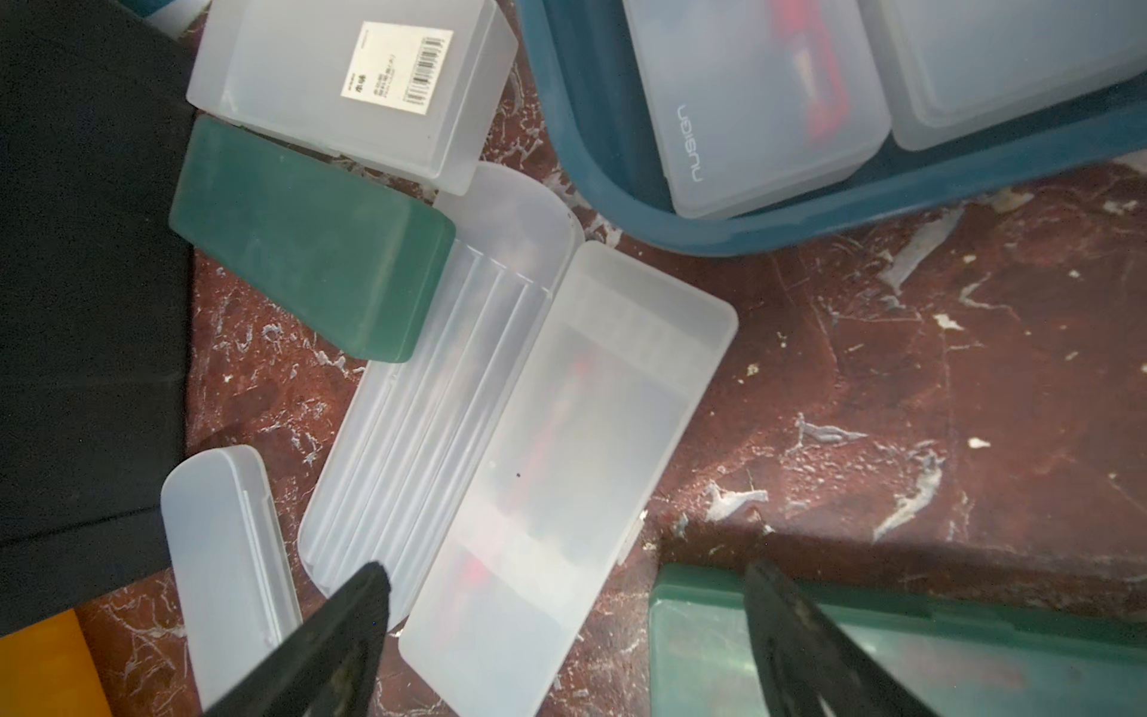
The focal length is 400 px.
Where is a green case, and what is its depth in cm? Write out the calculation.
Position in the image: (328, 240)
Endpoints: (277, 303), (332, 166)
Size in the image = sqrt((332 - 277)**2 + (303 - 166)**2) = 148 px
Actual size ~ 6.7 cm
Distance = focal length * actual size / size in the image = 400 * 6.7 / 148 = 18.1 cm
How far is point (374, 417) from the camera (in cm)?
21.5
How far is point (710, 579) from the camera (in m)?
0.15
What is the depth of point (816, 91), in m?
0.14
